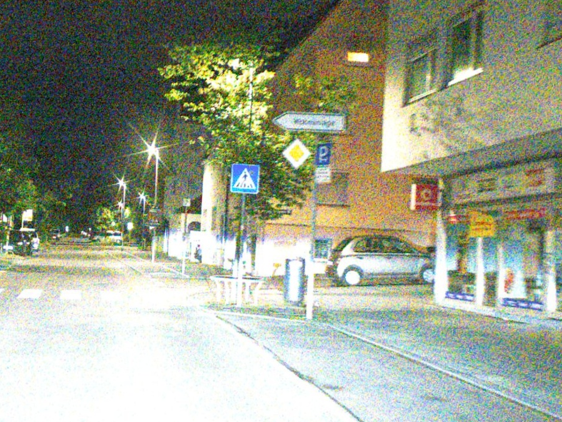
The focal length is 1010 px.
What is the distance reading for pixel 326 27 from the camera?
39968mm

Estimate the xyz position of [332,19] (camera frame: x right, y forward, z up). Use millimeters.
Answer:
(1992, 40017, 7086)

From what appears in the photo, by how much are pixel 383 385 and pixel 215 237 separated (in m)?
40.2

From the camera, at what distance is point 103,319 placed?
713 inches

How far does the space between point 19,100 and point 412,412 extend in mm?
39064

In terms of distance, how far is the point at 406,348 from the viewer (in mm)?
14633

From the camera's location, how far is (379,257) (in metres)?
31.4

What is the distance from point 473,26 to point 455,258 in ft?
21.8

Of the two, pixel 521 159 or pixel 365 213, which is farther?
pixel 365 213

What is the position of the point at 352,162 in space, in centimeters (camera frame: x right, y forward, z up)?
(275, 3995, 178)

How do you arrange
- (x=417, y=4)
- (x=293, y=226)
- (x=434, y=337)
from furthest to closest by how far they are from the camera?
(x=293, y=226), (x=417, y=4), (x=434, y=337)

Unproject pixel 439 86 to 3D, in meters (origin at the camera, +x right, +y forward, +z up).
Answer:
(3.25, 21.39, 2.45)

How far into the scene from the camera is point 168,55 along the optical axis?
23.5 m

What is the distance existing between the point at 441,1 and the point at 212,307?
7727 mm

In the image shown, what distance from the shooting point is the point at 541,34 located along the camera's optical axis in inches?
669

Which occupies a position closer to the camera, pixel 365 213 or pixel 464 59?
pixel 464 59

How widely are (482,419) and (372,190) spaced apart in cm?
3119

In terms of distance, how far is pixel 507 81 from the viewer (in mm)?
18145

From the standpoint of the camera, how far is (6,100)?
45.0 m

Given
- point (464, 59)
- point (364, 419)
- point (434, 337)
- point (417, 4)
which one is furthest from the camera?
point (417, 4)

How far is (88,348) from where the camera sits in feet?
44.0

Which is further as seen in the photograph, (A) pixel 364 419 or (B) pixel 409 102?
(B) pixel 409 102

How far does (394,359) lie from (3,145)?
1375 inches
